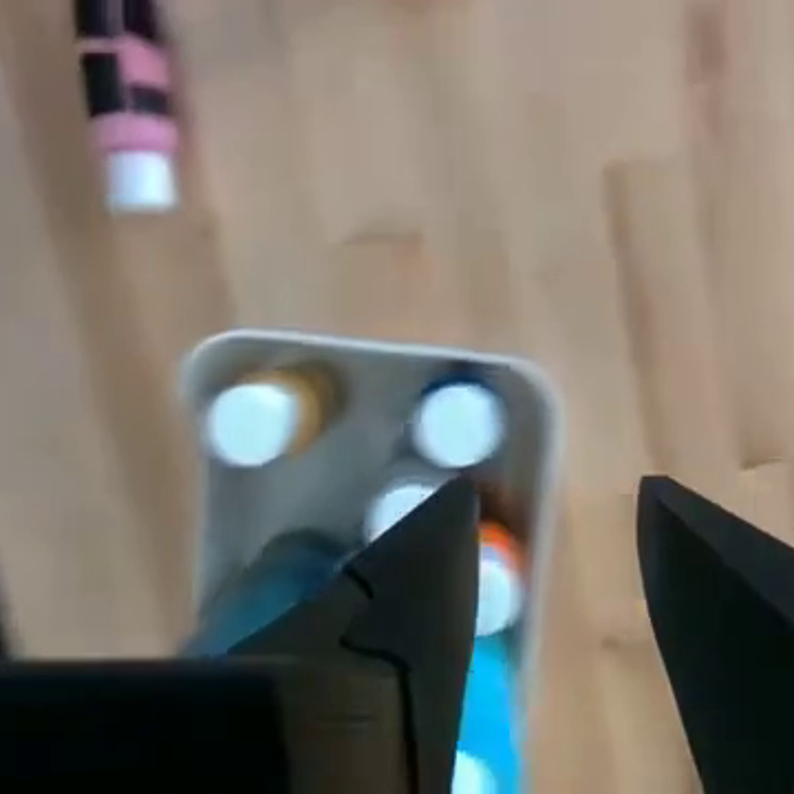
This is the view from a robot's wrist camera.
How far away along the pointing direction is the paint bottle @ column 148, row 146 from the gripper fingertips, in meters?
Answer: ~0.218 m
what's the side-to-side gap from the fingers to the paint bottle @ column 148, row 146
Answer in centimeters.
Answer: 16.0 cm to the left
